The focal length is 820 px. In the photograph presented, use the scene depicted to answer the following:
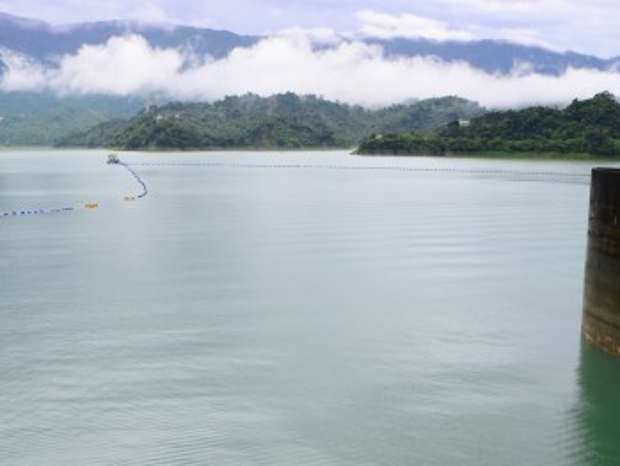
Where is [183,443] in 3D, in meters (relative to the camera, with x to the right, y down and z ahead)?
(-1.97, 3.28, 12.62)

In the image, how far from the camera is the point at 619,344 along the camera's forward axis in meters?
16.9

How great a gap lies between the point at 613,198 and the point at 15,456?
1242 cm

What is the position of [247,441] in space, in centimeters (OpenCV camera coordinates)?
(-98, 329, 1282)

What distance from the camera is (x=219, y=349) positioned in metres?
18.4

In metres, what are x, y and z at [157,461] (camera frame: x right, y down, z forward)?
(-2.25, 3.36, 11.90)

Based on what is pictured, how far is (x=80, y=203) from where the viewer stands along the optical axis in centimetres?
6035

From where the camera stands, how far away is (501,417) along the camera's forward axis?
14.3m

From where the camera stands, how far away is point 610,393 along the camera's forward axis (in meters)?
15.6

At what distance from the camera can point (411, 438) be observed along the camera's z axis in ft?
43.2

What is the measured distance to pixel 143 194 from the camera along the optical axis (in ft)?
229

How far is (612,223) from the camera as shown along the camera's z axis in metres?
17.1

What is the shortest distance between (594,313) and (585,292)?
929 millimetres

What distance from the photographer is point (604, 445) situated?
13.4 meters
